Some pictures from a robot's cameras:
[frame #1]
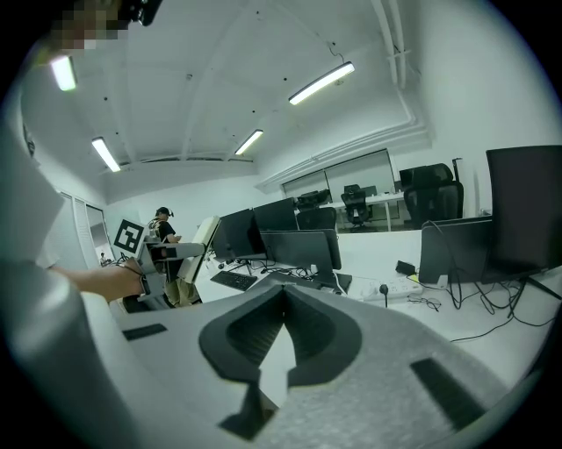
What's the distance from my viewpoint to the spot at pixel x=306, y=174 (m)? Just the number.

4.24

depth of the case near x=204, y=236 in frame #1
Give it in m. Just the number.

0.28

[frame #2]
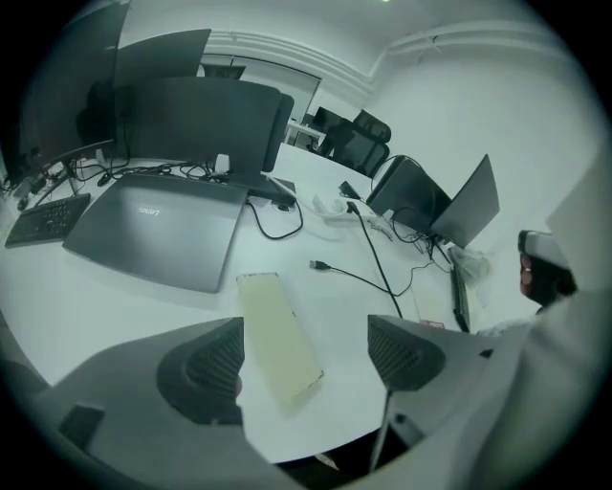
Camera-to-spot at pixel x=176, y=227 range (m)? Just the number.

0.19

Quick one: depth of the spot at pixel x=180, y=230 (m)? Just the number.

0.19

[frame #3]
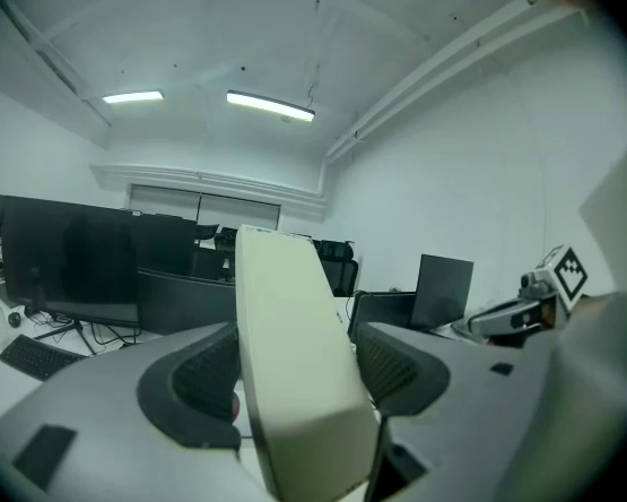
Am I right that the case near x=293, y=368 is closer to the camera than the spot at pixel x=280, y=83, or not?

Yes.

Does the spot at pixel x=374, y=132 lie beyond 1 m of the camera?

Yes.

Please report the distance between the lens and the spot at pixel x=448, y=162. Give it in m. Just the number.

1.28

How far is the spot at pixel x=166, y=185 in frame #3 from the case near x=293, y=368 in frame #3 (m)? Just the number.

4.42

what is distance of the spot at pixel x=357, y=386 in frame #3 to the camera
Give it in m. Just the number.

0.08

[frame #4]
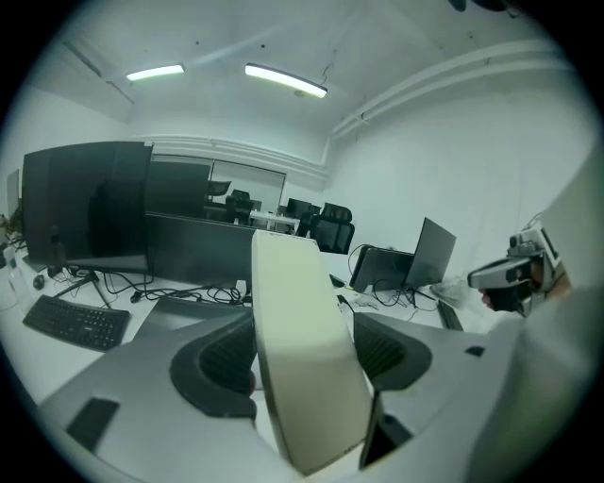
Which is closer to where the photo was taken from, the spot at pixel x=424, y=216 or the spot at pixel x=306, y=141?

spot at pixel x=424, y=216

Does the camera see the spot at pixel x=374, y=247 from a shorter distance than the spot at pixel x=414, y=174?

Yes.

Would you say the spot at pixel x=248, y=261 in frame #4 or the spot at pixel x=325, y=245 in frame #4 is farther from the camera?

spot at pixel x=325, y=245 in frame #4

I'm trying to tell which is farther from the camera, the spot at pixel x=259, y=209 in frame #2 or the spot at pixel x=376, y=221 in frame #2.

spot at pixel x=376, y=221 in frame #2

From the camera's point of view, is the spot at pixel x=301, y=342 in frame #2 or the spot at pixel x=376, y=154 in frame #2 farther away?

spot at pixel x=376, y=154 in frame #2

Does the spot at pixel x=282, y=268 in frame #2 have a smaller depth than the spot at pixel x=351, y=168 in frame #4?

Yes.

